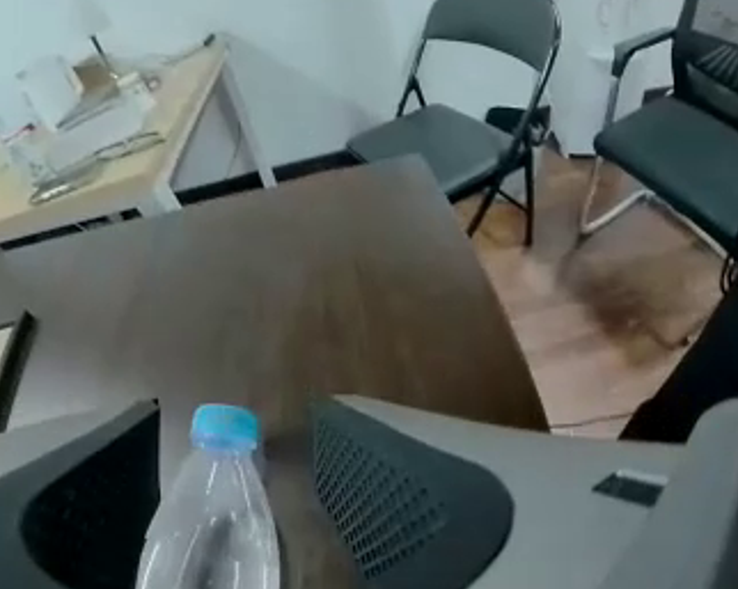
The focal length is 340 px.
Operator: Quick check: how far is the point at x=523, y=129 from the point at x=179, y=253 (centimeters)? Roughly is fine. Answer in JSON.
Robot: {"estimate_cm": 82}
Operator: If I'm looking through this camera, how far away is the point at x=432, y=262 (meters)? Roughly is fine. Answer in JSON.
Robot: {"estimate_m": 0.25}
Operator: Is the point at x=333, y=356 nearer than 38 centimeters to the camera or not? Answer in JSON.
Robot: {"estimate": true}
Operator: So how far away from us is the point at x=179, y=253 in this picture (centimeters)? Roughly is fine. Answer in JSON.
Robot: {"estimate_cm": 28}
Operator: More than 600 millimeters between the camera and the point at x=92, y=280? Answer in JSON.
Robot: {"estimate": false}
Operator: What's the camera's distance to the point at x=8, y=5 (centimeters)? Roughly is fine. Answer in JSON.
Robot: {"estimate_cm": 56}
